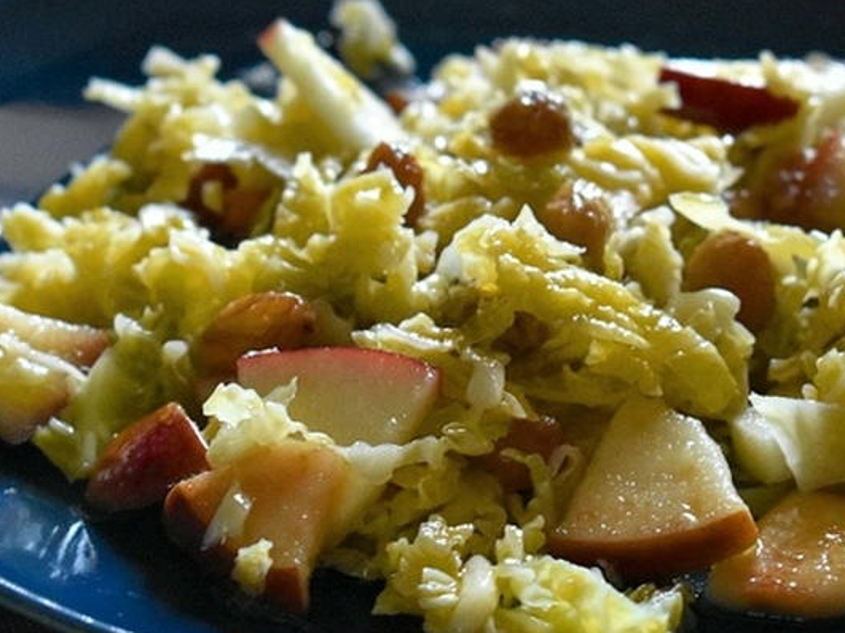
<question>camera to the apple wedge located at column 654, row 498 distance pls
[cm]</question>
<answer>About 32 cm</answer>
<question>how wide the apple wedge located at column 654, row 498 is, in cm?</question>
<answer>About 2 cm</answer>
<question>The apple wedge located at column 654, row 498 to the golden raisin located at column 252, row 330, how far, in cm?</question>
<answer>About 6 cm</answer>
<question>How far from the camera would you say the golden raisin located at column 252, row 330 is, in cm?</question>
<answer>About 34 cm</answer>
